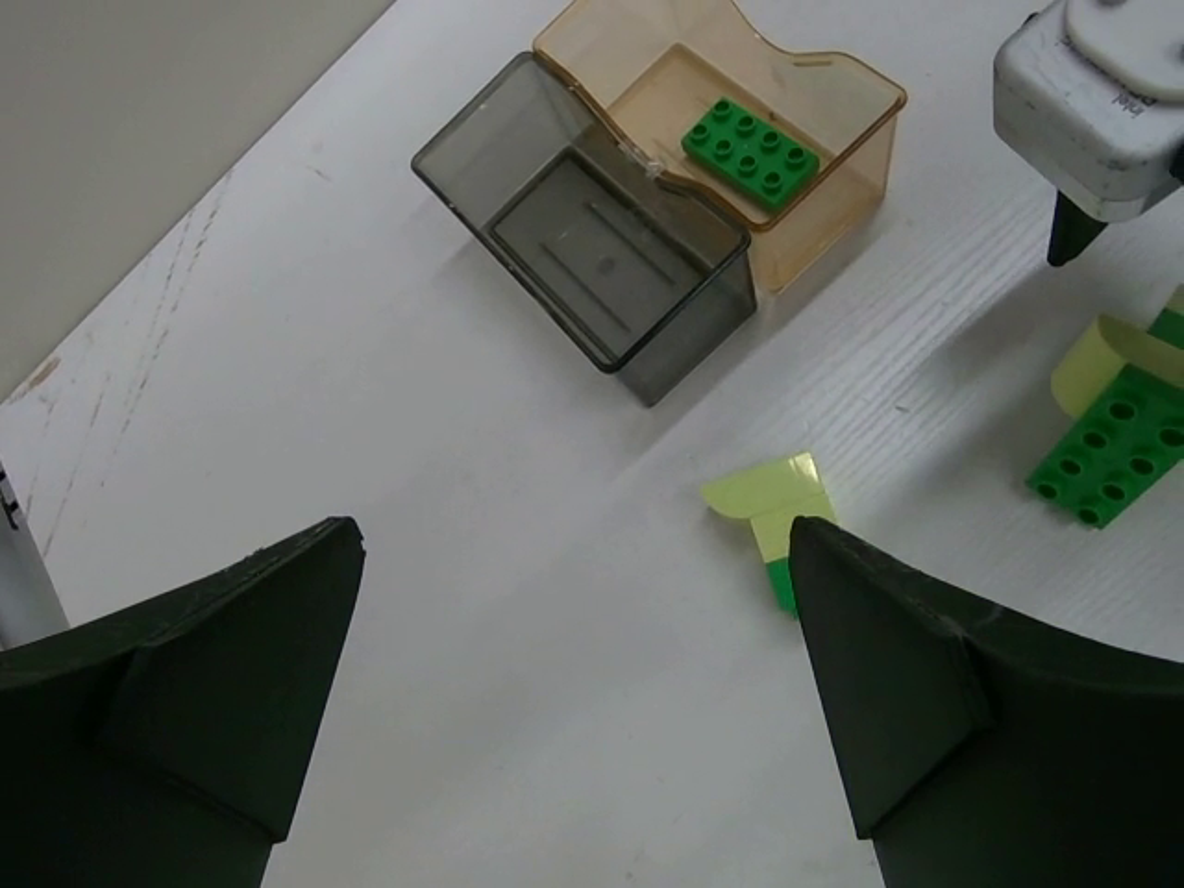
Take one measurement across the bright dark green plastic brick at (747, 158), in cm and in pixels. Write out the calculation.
True size ≈ 3.2 cm
Edges: (731, 183), (768, 126)
Apparent size = sqrt((768 - 731)^2 + (183 - 126)^2) = 68 px
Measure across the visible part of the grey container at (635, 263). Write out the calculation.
True size ≈ 16.5 cm
Edges: (476, 99), (716, 345)
Apparent size = sqrt((716 - 476)^2 + (345 - 99)^2) = 344 px
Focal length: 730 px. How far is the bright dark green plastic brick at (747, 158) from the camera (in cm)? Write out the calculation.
Distance = focal length * true size / apparent size = 730 * 3.2 / 68 = 34.4 cm
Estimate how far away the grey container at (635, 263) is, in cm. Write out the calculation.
Distance = focal length * true size / apparent size = 730 * 16.5 / 344 = 35.0 cm
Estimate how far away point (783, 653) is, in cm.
30.0
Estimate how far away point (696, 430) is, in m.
0.336
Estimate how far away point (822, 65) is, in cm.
30.5
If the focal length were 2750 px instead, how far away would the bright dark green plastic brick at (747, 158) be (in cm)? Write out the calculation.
Distance = focal length * true size / apparent size = 2750 * 3.2 / 68 = 129.4 cm
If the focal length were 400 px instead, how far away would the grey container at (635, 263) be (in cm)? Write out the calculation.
Distance = focal length * true size / apparent size = 400 * 16.5 / 344 = 19.2 cm
